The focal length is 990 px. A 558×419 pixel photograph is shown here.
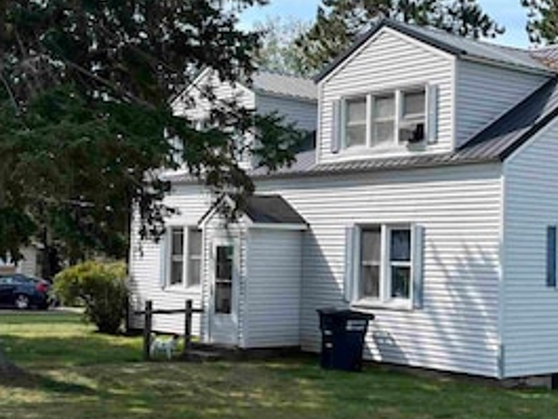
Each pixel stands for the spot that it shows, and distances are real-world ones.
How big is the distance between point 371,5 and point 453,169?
26.3 m

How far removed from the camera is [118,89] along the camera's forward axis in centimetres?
1564

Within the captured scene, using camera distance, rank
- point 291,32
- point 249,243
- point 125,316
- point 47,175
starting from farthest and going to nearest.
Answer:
point 291,32 → point 125,316 → point 249,243 → point 47,175

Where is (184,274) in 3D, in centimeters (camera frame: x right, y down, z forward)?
(-200, 141, 2210)

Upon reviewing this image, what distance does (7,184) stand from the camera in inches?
592

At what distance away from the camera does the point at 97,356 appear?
20.0 meters

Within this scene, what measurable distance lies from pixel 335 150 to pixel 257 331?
12.7ft

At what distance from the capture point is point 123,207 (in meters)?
17.5

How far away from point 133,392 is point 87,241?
32.6ft

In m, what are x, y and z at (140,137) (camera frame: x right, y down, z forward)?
(-1.78, -0.94, 13.36)

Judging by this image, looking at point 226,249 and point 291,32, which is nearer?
point 226,249

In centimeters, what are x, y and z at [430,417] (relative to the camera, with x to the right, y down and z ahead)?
(195, 269, 1268)

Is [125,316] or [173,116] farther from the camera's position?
[125,316]

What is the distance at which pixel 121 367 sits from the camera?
17957 millimetres

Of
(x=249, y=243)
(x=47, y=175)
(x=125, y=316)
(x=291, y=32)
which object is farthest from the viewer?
(x=291, y=32)

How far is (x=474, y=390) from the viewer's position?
1547cm

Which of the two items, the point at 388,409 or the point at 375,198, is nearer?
the point at 388,409

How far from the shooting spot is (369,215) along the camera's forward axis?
18.4 meters

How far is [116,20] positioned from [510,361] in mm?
8226

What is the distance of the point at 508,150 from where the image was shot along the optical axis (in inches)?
619

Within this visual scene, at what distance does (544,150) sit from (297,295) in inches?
246

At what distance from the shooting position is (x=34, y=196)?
53.7ft

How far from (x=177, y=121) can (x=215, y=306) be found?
265 inches
